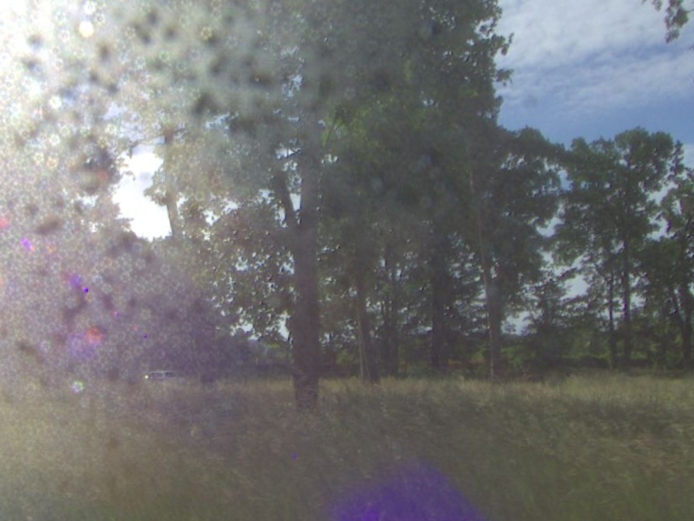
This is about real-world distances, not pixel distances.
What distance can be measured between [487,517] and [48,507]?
2530mm

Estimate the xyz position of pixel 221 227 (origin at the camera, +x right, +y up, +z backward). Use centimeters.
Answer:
(-292, 74, -2037)

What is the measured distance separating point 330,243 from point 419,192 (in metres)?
3.51

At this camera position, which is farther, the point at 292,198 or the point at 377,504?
the point at 292,198

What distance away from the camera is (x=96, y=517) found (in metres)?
4.79

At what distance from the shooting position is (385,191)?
62.8 ft

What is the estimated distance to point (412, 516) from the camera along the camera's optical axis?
4540 mm

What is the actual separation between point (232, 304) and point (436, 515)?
16843 millimetres

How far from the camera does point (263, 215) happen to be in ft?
62.7

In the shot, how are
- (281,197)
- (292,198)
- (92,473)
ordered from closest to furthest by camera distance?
(92,473) < (292,198) < (281,197)

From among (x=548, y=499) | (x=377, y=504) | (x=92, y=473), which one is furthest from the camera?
(x=92, y=473)

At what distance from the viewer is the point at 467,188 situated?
65.5ft

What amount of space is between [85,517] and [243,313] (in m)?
17.5

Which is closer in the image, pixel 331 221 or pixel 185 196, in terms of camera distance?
pixel 331 221

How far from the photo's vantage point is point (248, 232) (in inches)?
770

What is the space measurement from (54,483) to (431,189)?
594 inches

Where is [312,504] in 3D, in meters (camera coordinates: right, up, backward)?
(-0.17, -1.16, -4.32)

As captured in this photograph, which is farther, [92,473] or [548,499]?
[92,473]

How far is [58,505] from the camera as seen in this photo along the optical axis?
4855 mm

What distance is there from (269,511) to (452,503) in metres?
0.92

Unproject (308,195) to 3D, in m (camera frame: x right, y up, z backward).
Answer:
(-0.91, 1.38, -20.04)

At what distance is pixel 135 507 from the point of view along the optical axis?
194 inches

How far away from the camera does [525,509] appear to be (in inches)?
154
